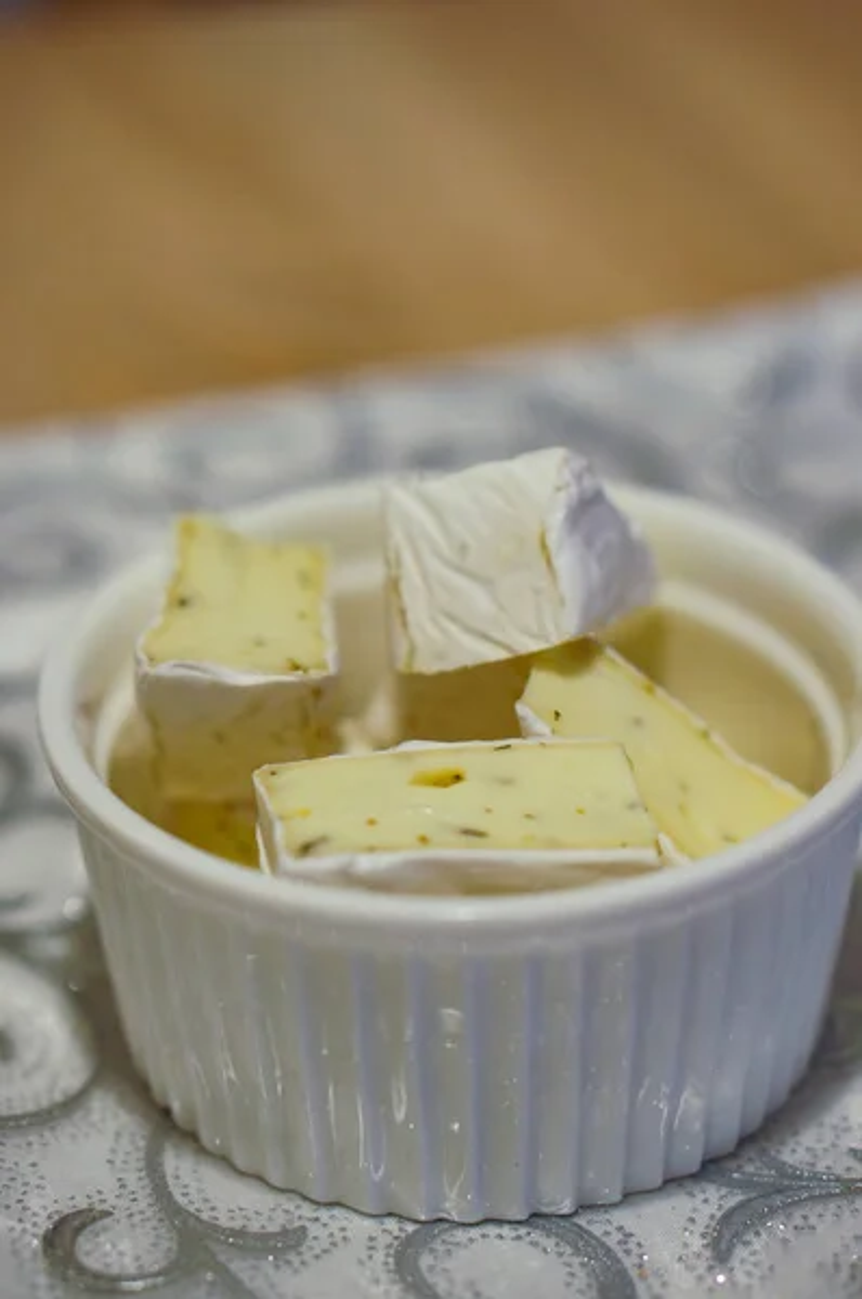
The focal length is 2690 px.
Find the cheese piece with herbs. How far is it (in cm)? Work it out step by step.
Pixel: (460, 815)
Opposite edges: (260, 815), (646, 815)
Span in pixels = 646 − 260 = 386 px
Real span ≈ 4.0 cm
Distance from the camera = focal length × real span ÷ span in pixels = 2690 × 4.0 ÷ 386 = 27.9 cm
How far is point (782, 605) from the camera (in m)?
0.327
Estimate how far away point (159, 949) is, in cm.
29.2
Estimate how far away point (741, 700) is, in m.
0.333
